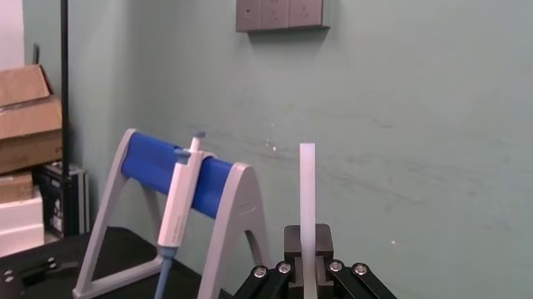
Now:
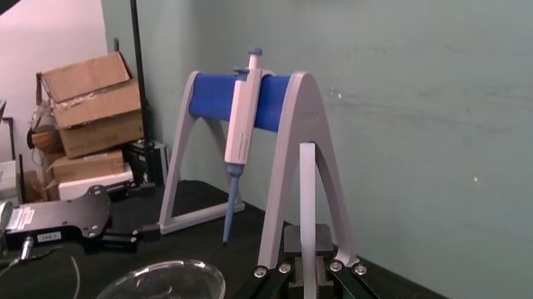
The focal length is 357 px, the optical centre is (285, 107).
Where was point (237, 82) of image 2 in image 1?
[178, 165]
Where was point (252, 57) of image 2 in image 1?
[195, 139]
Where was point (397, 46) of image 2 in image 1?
[331, 112]
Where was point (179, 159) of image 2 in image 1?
[105, 222]
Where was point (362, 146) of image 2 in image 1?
[293, 200]
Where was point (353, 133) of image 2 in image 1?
[285, 187]
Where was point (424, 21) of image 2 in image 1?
[357, 94]
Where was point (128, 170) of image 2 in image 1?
[37, 196]
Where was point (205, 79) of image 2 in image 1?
[141, 142]
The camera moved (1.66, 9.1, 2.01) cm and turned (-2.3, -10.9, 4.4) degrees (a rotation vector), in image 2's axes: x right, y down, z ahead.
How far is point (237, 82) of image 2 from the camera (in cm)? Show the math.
In image 1: (178, 165)
Lens distortion: small
Without the rotation = (178, 165) rotated by (2.3, 10.9, -4.4) degrees = (253, 154)
Parallax in y = 154 - 82 = 72 px
Pixels from centre = 154 - 107 = 47 px
Depth = (focal length × move down - pixels from centre × move ahead) / parallax = (357 × 9.1 - 47 × 2.01) / 72 = (3248.7 - 94.47) / 72 = 3154.23 / 72 = 43.8 cm
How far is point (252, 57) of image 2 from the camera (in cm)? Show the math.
In image 1: (195, 139)
Lens distortion: small
Without the rotation = (195, 139) rotated by (2.3, 10.9, -4.4) degrees = (267, 128)
Parallax in y = 128 - 57 = 71 px
Pixels from centre = 128 - 107 = 21 px
Depth = (focal length × move down - pixels from centre × move ahead) / parallax = (357 × 9.1 - 21 × 2.01) / 71 = (3248.7 - 42.21) / 71 = 3206.49 / 71 = 45.2 cm
